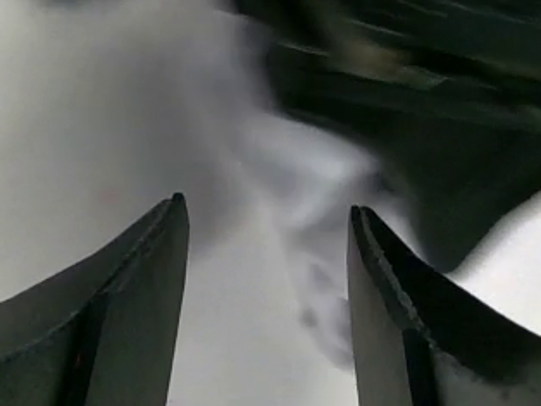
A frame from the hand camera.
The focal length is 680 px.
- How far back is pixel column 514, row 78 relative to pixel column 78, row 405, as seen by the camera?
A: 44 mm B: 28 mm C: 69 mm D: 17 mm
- C
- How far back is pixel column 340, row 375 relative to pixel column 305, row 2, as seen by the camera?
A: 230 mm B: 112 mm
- B
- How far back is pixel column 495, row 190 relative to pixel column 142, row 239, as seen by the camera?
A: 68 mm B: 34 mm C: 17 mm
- A
